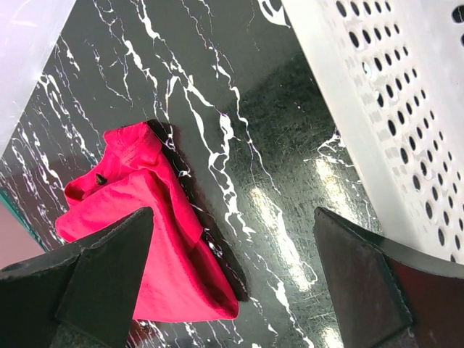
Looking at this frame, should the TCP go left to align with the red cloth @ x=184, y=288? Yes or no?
yes
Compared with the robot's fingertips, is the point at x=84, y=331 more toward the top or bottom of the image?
bottom
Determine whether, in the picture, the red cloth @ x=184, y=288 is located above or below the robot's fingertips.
below
